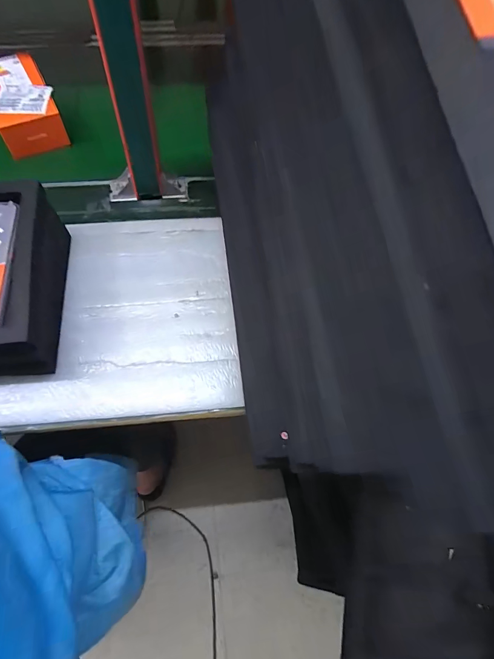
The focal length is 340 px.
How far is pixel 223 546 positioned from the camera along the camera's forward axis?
972mm

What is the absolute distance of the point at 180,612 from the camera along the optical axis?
0.823m

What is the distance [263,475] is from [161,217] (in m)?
0.825

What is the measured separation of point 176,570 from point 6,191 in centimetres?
99.4

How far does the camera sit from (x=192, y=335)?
1.563 feet

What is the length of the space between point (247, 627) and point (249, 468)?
422mm

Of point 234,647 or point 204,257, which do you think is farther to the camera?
point 234,647

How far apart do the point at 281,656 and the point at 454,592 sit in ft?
2.139

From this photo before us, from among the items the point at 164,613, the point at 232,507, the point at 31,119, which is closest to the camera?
the point at 31,119

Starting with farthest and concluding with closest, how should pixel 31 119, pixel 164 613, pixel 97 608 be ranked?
1. pixel 164 613
2. pixel 31 119
3. pixel 97 608

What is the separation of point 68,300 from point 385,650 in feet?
2.169

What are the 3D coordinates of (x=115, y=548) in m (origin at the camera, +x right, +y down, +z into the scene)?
(-0.208, 0.342, 0.482)

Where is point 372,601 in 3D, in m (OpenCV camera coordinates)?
(0.179, 0.396, 0.478)

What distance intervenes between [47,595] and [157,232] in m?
0.465

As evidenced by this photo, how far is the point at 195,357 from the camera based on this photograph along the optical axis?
1.527ft

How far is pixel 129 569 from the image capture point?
0.504m

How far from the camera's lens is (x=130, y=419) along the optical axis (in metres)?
0.422

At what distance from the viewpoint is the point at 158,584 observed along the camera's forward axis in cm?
86.9

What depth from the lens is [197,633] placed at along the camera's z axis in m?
0.786

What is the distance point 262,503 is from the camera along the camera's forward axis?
40.96 inches

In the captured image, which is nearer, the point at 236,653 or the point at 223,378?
the point at 223,378

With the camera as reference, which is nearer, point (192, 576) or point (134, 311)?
point (134, 311)

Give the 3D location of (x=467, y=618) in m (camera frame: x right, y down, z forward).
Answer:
(0.303, 0.405, 0.468)
